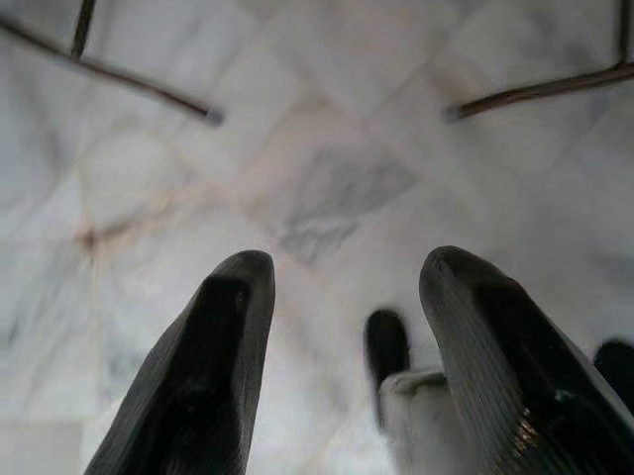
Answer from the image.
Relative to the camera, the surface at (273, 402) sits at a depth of 67.6 centimetres.
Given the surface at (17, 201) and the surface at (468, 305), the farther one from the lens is the surface at (17, 201).
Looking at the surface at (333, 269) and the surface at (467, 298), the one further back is the surface at (333, 269).
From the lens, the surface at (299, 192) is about 73.0 centimetres away.
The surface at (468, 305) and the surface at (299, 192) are 66.5 centimetres apart.
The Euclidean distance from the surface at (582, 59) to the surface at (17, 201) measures 116.3 centimetres.
